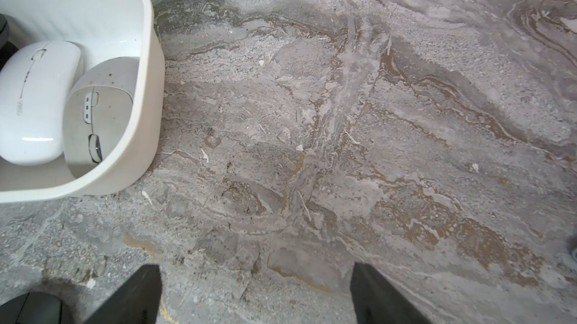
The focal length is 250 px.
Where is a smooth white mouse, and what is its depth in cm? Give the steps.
Pixel: (38, 76)
Edge pixels: (16, 164), (46, 41)
Apparent size = sqrt((46 - 16)^2 + (164 - 41)^2) = 127 px
Real size ≈ 10.5 cm
Distance = focal length * real size / apparent size = 250 * 10.5 / 127 = 20.7 cm
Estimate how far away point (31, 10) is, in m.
0.224
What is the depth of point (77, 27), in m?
0.238
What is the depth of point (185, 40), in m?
0.253
